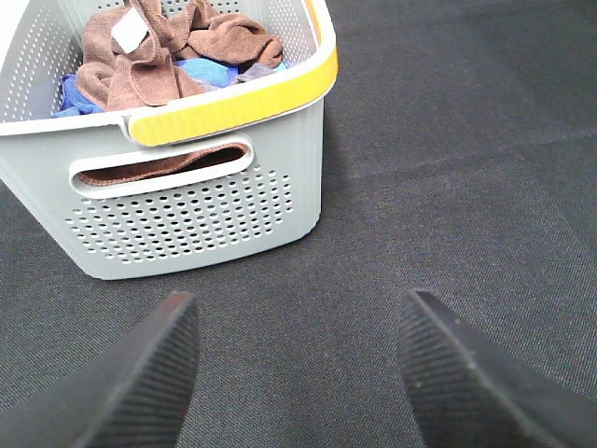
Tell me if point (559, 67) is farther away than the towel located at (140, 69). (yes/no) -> Yes
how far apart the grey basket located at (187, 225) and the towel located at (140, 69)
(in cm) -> ~16.5 cm
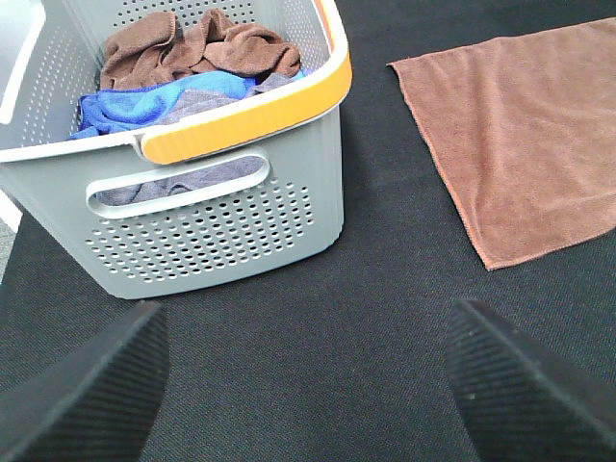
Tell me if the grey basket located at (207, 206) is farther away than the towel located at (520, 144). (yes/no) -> No
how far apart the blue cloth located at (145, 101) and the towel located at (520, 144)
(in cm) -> ~38.3 cm
